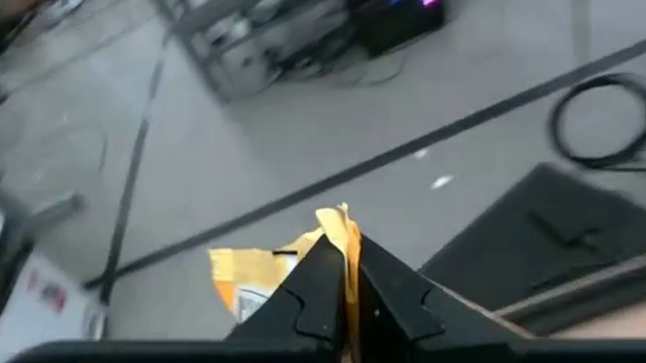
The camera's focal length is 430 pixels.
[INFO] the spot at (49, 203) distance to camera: 2.48 m
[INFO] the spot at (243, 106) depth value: 2.50 m
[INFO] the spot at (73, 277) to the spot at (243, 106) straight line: 1.26 m
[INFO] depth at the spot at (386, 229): 1.53 m
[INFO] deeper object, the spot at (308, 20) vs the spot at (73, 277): the spot at (308, 20)
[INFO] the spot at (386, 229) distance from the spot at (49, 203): 2.09 m
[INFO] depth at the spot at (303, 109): 2.25 m
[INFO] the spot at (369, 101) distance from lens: 2.07 m
